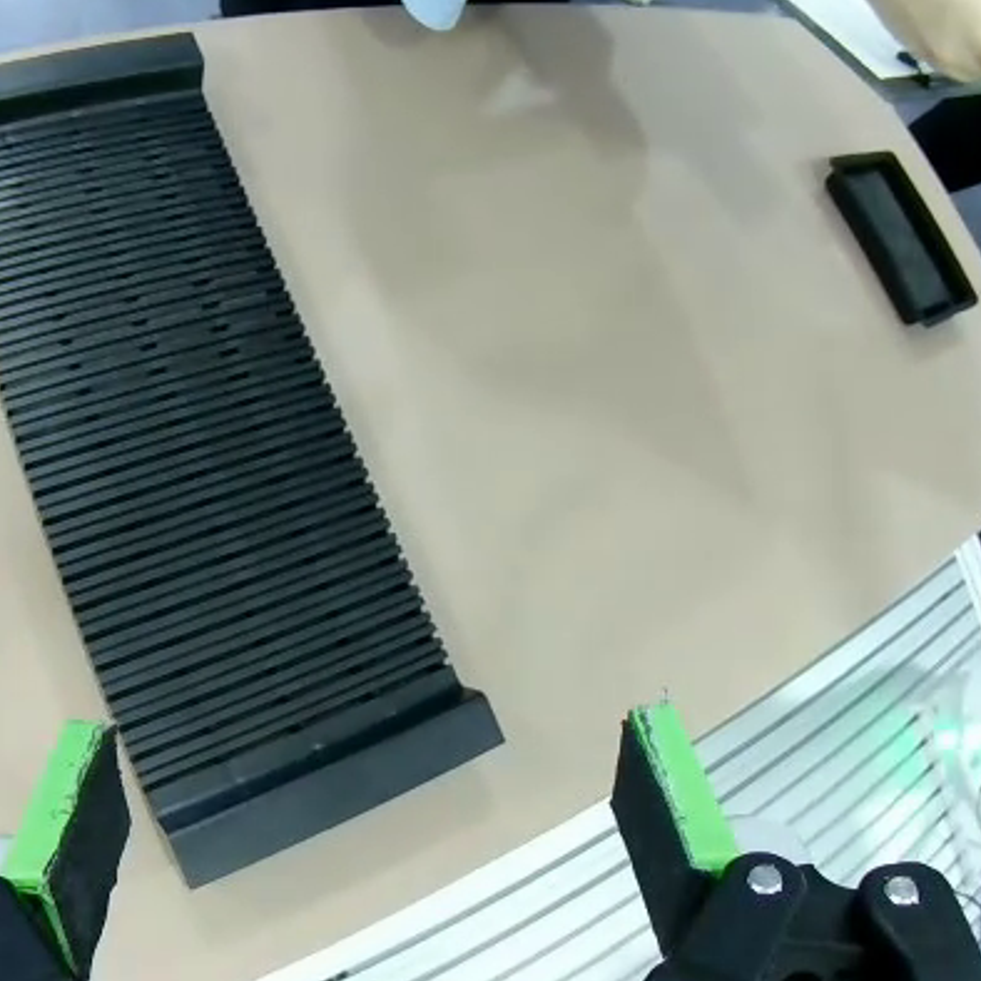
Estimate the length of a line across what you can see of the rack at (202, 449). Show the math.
Physical size ≈ 17.6 cm
Edge pixels: (34, 498), (321, 371)
Size in pixels = √((321 − 34)² + (498 − 371)²) = 314 px
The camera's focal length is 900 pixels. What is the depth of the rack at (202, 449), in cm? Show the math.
Distance = focal length × physical size ÷ size in pixels = 900 × 17.6 ÷ 314 = 50.4 cm
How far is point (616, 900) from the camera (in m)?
0.651
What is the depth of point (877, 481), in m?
0.683
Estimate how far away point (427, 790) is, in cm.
48.0
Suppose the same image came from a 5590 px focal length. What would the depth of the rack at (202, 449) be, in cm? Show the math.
Distance = focal length × physical size ÷ size in pixels = 5590 × 17.6 ÷ 314 = 313.3 cm
